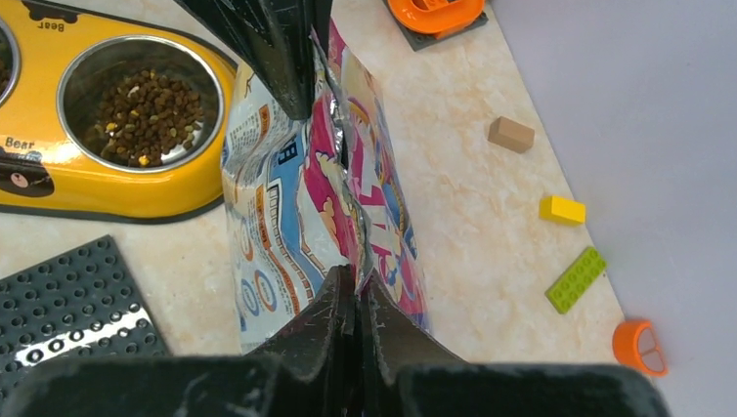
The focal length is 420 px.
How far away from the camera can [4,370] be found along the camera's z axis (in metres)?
0.335

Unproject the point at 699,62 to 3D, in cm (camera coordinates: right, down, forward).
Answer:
(31.0, -13.7, 39.4)

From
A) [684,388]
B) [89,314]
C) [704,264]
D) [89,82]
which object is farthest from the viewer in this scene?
[684,388]

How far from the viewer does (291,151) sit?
0.581 ft

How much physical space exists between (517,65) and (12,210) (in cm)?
60.3

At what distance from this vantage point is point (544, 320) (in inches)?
19.65

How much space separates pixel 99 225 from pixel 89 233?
0.037 ft

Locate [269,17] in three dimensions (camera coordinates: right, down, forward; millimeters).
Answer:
(-30, -57, 127)

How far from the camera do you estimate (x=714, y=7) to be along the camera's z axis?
37.3 centimetres

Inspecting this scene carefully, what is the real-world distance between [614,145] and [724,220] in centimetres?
13.4

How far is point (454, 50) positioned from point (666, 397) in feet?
1.692

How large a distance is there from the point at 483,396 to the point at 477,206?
19.57 inches

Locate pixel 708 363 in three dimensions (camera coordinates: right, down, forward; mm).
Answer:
(375, 172, 456)

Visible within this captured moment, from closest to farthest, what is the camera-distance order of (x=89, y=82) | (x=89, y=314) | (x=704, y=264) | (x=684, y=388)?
(x=89, y=314) → (x=89, y=82) → (x=704, y=264) → (x=684, y=388)

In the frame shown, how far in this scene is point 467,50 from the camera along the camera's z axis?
57.1 cm

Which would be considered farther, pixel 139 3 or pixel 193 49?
pixel 139 3

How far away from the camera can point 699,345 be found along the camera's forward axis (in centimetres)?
46.0

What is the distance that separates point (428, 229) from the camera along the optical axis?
19.14 inches

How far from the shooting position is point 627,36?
17.61 inches

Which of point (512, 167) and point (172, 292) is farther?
point (512, 167)

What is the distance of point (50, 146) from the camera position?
357mm

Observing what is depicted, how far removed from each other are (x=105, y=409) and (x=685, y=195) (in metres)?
0.534

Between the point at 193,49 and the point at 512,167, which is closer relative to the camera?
the point at 193,49
